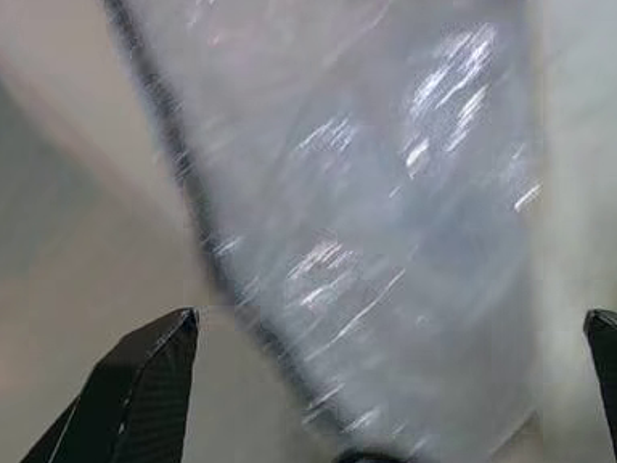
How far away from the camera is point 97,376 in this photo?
86 mm

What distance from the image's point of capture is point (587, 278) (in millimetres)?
153

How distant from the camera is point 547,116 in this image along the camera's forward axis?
6.34 inches

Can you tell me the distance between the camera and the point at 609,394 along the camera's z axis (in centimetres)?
10.5

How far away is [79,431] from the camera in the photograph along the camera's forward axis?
7.7cm
